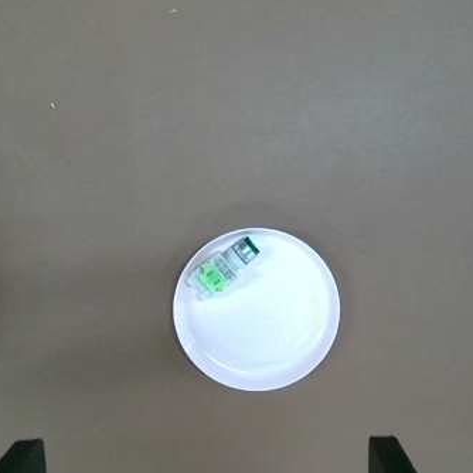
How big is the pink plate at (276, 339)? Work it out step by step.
Real span ≈ 18.6 cm
Edge pixels: (173, 310), (340, 310)
Span in pixels = 340 − 173 = 167 px
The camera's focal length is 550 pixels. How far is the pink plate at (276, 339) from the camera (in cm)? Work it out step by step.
Distance from the camera = focal length × real span / span in pixels = 550 × 18.6 / 167 = 61.3 cm
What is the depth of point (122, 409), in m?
0.64
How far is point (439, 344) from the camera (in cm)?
62.5
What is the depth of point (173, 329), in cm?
63.0
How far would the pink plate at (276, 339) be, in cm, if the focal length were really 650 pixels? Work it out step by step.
Distance from the camera = focal length × real span / span in pixels = 650 × 18.6 / 167 = 72.4 cm
